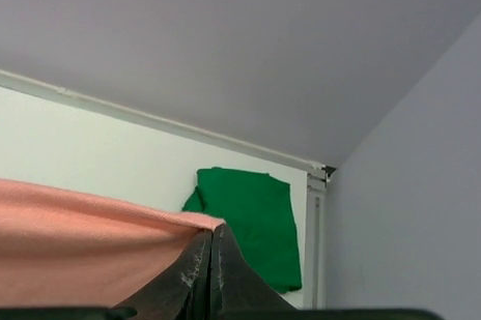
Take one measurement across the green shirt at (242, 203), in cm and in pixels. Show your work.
Physical size: about 21.3 cm
Opposite edges: (203, 169), (298, 252)
Size in the image = sqrt((298 - 203)^2 + (252 - 169)^2) = 126 px
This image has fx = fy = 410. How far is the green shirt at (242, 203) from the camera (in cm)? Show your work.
Distance = focal length * physical size / size in the image = 410 * 21.3 / 126 = 69.3 cm
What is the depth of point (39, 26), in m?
0.634
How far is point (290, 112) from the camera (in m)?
0.714
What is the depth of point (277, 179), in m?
0.750
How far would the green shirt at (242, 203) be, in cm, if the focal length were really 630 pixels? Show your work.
Distance = focal length * physical size / size in the image = 630 * 21.3 / 126 = 106.5 cm
